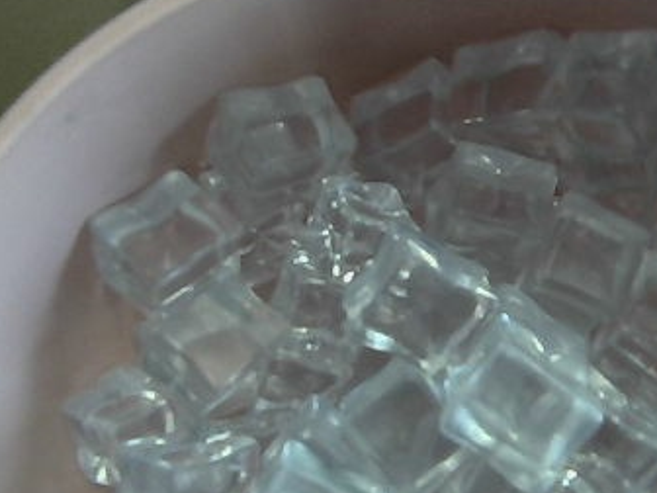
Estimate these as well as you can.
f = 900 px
Operator: Can I get the width of the ice at (x=173, y=233)? I need it in inches.
Robot: 1.2
Operator: Tell me how far into the scene the ice at (x=173, y=233) sits, measured from the camera. I need it in inches.
Robot: 7.6
